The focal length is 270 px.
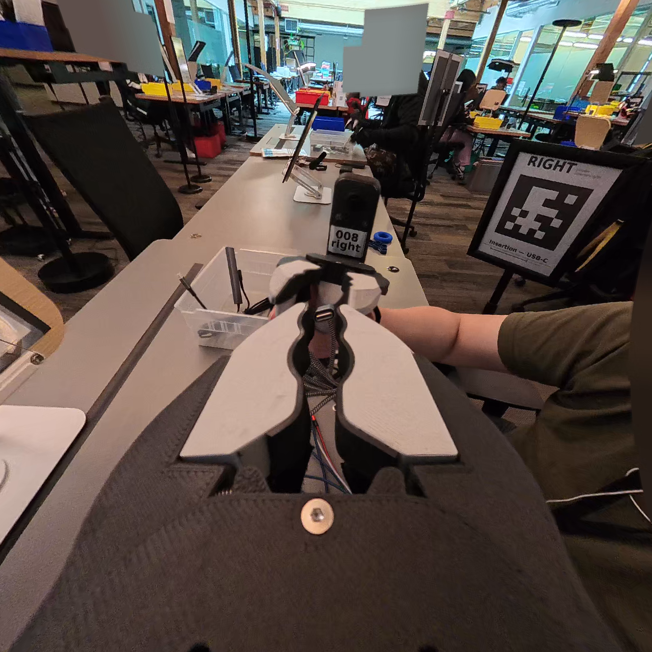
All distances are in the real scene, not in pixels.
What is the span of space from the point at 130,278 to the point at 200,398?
0.73 m

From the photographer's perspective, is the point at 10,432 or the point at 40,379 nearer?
the point at 10,432

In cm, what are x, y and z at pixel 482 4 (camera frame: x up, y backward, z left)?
(568.8, -484.6, -277.0)

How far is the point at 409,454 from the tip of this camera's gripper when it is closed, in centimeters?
9.1

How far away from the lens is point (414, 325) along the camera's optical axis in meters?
0.45

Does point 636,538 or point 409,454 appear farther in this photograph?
point 636,538

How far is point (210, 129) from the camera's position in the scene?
13.618ft

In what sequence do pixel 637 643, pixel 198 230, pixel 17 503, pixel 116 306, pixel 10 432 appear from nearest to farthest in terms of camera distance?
pixel 637 643, pixel 17 503, pixel 10 432, pixel 116 306, pixel 198 230

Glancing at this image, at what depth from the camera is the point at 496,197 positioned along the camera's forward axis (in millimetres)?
734

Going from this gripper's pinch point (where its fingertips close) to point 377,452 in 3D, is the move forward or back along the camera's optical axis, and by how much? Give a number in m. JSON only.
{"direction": "back", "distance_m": 0.078}

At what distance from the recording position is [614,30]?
4258mm

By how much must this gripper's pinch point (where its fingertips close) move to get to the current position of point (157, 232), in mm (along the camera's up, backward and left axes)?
(334, -862, 620)

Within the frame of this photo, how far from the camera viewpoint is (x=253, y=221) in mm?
1019

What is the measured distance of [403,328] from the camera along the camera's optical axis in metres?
0.44

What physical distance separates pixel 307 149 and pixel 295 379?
2.21m

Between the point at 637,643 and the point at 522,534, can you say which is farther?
the point at 637,643

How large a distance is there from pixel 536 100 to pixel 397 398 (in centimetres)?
727.9

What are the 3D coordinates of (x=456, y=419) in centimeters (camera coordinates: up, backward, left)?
(-2.5, -7.2, -3.4)

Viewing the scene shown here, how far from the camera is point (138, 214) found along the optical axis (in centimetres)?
91.8

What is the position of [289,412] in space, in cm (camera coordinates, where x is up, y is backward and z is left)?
(-2.3, -7.4, 1.0)

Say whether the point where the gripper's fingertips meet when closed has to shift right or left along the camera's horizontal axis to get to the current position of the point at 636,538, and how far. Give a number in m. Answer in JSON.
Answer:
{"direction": "right", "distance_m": 0.299}

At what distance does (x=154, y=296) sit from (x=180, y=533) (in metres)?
0.67

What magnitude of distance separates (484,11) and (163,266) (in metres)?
7.60

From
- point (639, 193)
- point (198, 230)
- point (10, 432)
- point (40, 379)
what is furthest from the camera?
point (639, 193)

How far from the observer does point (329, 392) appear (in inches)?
17.65

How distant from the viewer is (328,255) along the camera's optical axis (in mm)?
305

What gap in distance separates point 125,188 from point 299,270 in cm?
101.2
